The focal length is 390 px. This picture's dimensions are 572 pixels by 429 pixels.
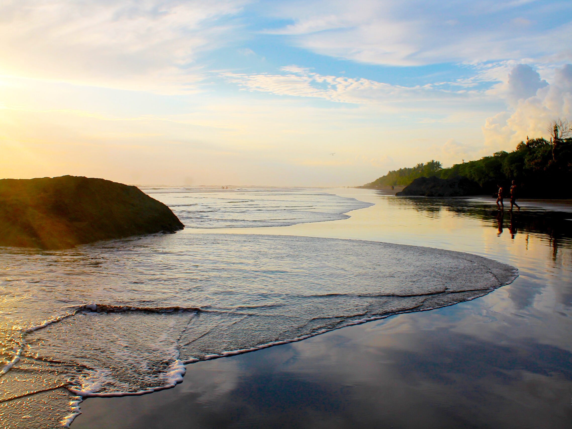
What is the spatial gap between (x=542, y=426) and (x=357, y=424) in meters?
1.14

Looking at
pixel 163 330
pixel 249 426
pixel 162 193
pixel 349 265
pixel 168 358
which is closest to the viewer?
pixel 249 426

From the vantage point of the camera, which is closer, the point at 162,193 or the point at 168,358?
the point at 168,358

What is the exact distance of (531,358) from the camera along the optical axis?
127 inches

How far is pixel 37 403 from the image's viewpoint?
2.62 metres

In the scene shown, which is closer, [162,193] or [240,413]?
[240,413]

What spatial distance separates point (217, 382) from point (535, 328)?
3220 mm

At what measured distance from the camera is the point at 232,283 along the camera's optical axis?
5.79m

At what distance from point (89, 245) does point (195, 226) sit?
526 centimetres

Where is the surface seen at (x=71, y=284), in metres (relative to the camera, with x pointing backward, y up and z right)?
(-5.61, -1.00, -3.07)

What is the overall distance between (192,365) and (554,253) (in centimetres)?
880

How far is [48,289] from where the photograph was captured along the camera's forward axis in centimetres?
531

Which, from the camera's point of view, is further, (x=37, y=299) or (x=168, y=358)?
(x=37, y=299)

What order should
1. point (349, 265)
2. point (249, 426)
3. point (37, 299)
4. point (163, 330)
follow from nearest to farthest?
point (249, 426) → point (163, 330) → point (37, 299) → point (349, 265)

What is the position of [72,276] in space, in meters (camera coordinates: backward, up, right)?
(-6.14, -0.97, -3.34)

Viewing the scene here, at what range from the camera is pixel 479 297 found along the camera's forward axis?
5.19 m

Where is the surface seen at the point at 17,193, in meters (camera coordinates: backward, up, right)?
(-10.60, 0.55, -7.23)

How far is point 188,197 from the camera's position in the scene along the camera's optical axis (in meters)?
44.2

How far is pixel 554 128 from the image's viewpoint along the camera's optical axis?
52.6 metres

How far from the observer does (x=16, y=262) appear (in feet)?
23.5

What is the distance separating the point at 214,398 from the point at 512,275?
576 centimetres

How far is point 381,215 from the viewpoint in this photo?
20.8 metres

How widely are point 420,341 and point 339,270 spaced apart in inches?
126
